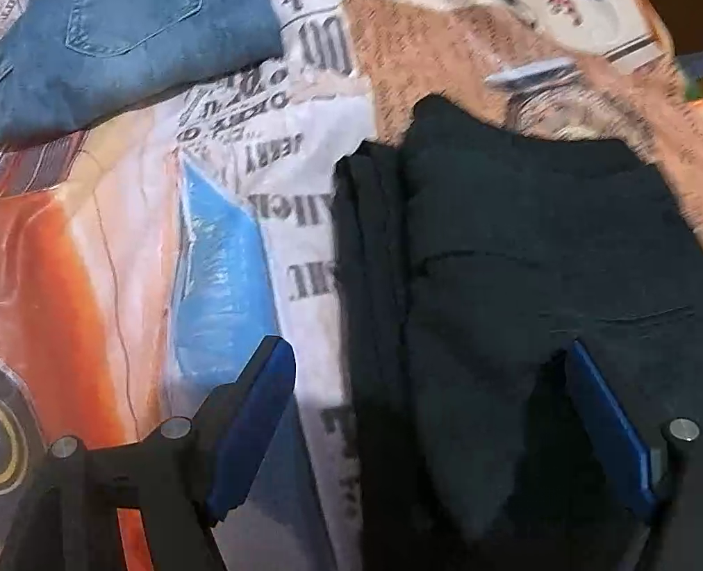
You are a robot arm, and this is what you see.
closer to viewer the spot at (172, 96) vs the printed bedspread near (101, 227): the printed bedspread near (101, 227)
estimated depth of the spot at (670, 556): 40 millimetres
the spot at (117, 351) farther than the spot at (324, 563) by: 48 millimetres
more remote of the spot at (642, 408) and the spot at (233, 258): the spot at (233, 258)
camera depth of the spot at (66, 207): 207 millimetres
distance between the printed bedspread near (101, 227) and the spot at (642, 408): 233 millimetres
